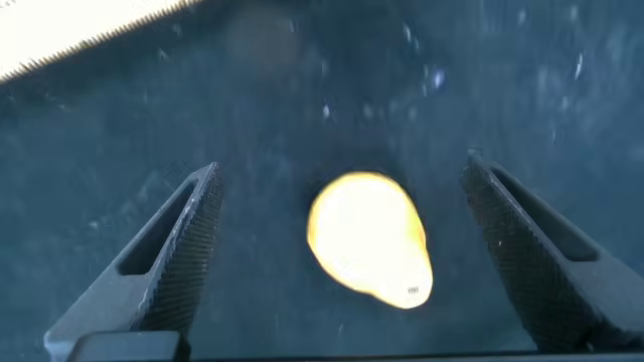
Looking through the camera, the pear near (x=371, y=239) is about 16.4 cm away.
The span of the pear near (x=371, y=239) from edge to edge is 7.2 cm.
